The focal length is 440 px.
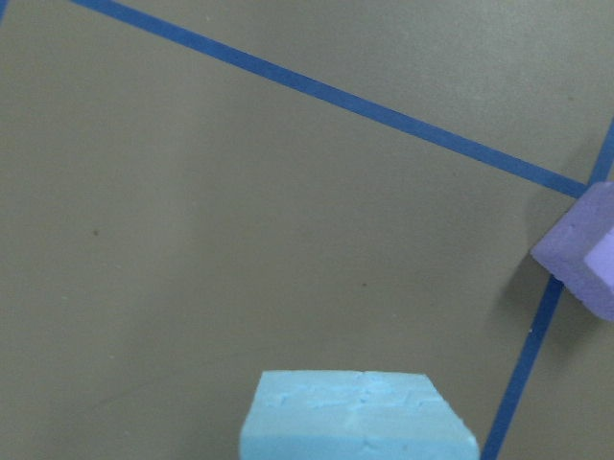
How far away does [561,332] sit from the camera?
0.279 meters

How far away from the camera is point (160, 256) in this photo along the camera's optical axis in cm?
28.8

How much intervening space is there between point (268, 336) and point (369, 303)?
2.71 inches

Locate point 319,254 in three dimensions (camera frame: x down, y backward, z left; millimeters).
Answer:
(17, -284, -8)

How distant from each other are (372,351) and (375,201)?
9.6cm

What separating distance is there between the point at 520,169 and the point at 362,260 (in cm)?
11.5

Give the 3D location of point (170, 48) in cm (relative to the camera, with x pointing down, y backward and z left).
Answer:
(-11.7, -28.6, 8.8)

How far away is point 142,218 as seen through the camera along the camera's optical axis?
28.8 cm

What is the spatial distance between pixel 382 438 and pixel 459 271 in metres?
0.182

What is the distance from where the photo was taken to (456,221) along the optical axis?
0.281 m

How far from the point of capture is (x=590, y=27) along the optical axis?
277mm

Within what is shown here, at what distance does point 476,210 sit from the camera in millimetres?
281

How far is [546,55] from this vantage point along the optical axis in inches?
10.94

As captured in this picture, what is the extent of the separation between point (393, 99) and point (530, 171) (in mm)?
97

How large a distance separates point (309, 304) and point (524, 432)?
15.9 centimetres

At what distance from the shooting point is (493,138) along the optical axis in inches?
11.02

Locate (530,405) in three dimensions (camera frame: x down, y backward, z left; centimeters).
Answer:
(11.3, -28.0, -14.1)

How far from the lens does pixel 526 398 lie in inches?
11.03
